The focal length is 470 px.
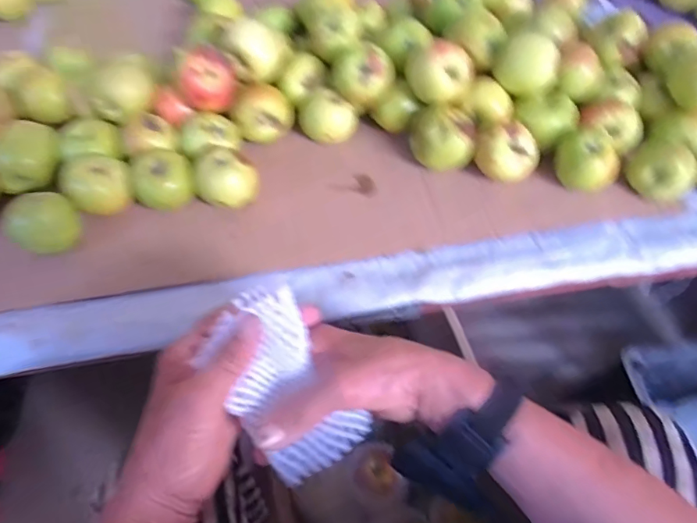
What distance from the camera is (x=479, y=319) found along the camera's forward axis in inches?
34.69

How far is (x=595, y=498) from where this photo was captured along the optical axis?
276 millimetres

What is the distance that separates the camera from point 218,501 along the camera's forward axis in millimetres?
321

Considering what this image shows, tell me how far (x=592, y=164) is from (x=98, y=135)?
52.3cm

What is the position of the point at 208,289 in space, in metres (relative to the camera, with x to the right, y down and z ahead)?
(-0.134, 0.027, 0.457)

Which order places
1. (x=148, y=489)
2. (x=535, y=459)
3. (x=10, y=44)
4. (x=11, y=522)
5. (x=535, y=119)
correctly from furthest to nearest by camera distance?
(x=11, y=522) → (x=10, y=44) → (x=535, y=119) → (x=535, y=459) → (x=148, y=489)

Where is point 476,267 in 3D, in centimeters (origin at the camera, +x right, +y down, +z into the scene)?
(12.7, 0.6, 46.5)

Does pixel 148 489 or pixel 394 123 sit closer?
pixel 148 489

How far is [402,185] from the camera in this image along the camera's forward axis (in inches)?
21.01

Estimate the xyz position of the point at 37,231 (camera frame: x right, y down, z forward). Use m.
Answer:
(-0.291, -0.028, 0.447)

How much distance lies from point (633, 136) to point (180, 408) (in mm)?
523

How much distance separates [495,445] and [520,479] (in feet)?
0.08

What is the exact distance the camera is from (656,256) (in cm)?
48.0

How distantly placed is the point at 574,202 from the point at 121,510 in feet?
1.58

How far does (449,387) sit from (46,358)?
34.5cm

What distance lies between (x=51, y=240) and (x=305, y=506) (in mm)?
454

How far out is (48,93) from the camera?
555mm

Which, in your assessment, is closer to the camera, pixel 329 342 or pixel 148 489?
pixel 148 489

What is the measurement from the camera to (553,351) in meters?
0.85

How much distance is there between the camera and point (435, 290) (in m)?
0.45

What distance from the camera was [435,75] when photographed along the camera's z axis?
49.4 centimetres

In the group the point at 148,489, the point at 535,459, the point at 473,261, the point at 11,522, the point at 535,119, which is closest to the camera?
the point at 148,489

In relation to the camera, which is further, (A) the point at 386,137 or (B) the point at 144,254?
(A) the point at 386,137
